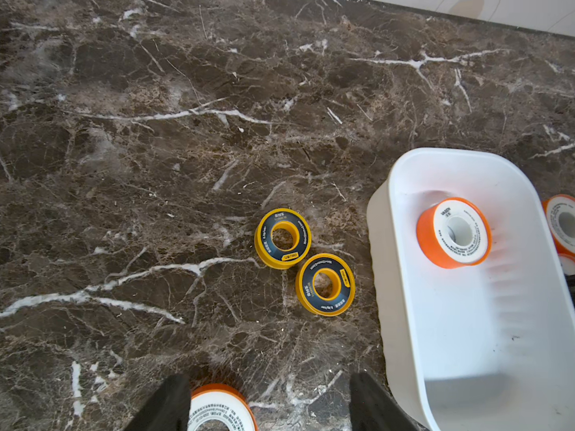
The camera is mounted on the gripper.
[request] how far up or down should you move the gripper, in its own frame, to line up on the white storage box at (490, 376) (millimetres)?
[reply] 153 mm down
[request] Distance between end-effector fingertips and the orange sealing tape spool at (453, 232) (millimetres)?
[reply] ~285 mm
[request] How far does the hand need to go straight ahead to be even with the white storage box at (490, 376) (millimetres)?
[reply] ~116 mm
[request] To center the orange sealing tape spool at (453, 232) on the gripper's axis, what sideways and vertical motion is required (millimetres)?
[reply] 202 mm to the right; 39 mm down
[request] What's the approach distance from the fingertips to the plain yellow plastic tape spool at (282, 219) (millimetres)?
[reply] ~180 mm
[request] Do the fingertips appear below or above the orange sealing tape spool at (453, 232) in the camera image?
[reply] below
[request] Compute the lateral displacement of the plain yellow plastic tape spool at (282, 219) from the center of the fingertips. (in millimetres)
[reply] 15 mm to the right
